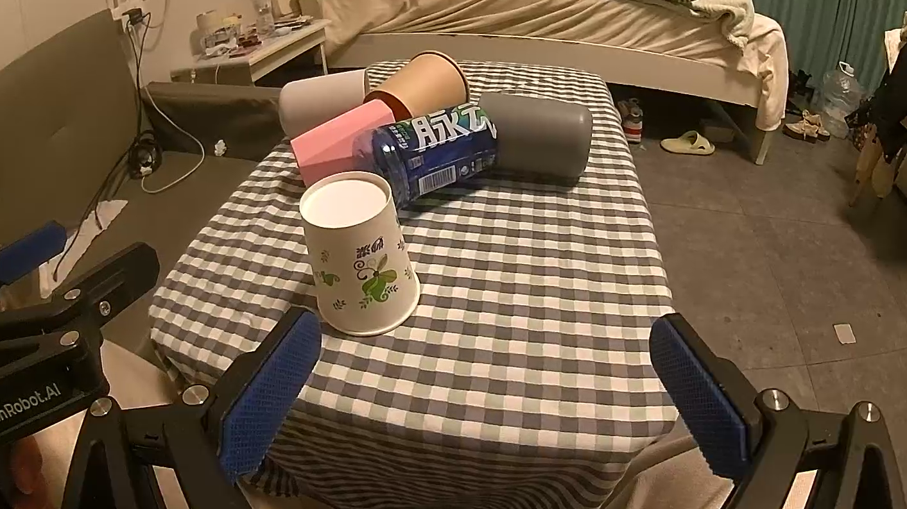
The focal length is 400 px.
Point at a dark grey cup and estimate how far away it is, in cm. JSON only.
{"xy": [539, 143], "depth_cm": 33.7}
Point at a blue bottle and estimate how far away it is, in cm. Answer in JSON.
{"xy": [433, 152], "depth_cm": 30.2}
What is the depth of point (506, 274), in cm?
27.3
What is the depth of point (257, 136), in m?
0.773
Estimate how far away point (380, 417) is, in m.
0.185
